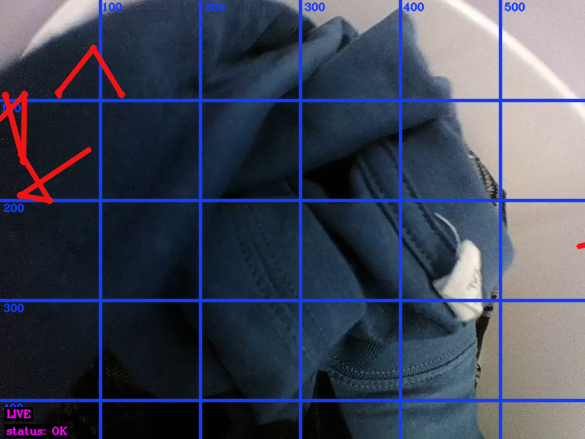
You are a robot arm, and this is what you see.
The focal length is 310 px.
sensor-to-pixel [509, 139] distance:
14 cm
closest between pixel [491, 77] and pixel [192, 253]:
Pixel [192, 253]
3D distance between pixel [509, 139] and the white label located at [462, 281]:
13 cm
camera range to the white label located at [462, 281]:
6 cm
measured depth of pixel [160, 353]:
8 cm
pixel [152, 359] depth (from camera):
8 cm
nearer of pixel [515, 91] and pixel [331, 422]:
Pixel [331, 422]
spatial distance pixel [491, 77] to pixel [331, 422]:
15 cm
